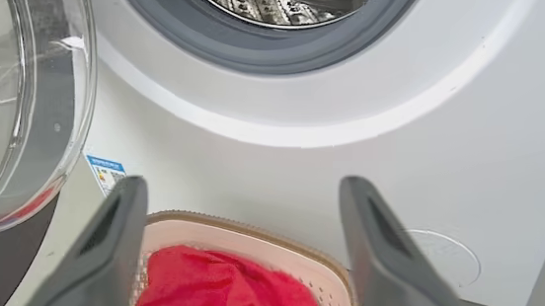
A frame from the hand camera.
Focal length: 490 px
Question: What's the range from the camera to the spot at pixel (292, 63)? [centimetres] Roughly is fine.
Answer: 49 cm, roughly.

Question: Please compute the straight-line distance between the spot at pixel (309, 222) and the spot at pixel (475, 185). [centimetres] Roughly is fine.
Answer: The distance is about 21 cm.

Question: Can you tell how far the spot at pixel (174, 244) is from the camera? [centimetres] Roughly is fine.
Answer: Somewhere near 61 cm.

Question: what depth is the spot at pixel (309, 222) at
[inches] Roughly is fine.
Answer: Looks like 24 in.

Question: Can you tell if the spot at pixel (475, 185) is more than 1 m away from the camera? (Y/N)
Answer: N.

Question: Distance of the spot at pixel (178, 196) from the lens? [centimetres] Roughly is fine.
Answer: The depth is 69 cm.

